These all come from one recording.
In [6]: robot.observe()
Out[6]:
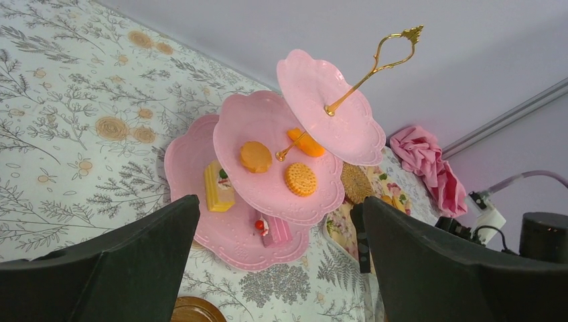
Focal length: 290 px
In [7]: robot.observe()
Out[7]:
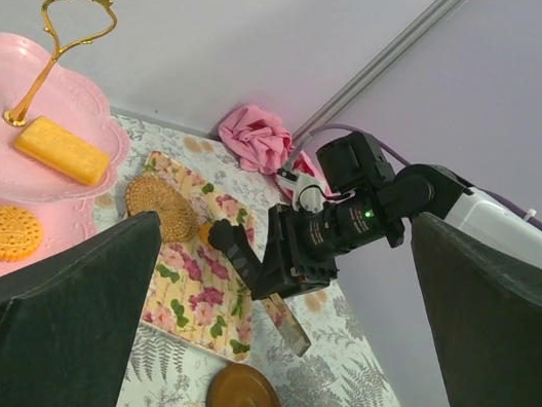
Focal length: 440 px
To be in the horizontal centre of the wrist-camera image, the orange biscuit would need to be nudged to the right.
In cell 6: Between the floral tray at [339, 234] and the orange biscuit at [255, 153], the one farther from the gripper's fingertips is the floral tray.
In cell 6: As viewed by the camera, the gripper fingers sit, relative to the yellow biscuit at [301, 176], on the left.
